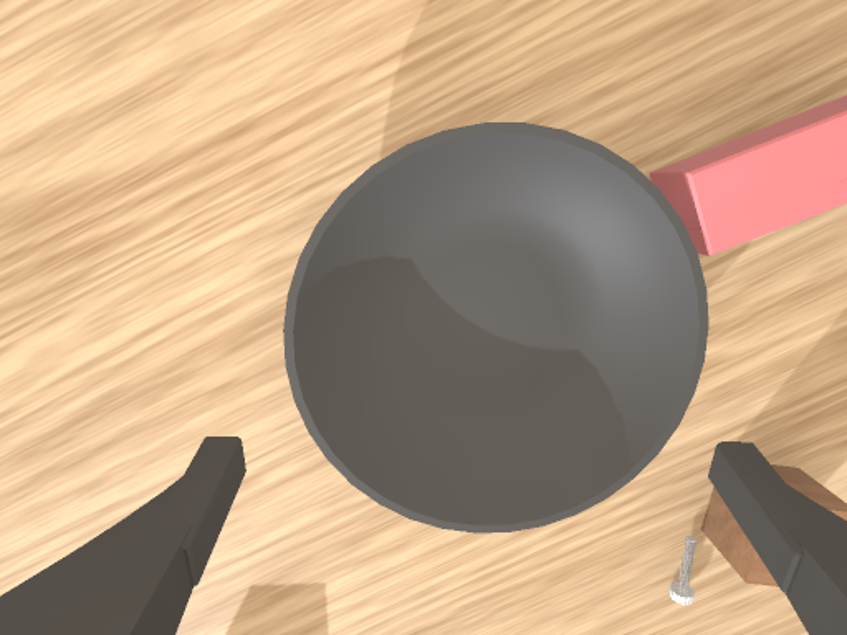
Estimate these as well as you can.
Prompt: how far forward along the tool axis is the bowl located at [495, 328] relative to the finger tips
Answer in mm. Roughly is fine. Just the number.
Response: 101

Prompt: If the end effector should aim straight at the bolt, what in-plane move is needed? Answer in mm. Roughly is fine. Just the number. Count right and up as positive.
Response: [94, -129]

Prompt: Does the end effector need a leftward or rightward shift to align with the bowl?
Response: right

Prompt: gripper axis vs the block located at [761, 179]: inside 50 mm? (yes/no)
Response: No.

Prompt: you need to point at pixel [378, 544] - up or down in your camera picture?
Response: down

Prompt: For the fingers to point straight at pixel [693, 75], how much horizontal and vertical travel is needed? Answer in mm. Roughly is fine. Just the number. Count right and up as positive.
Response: [79, 60]

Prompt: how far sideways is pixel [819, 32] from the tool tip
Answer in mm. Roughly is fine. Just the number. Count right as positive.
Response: 120

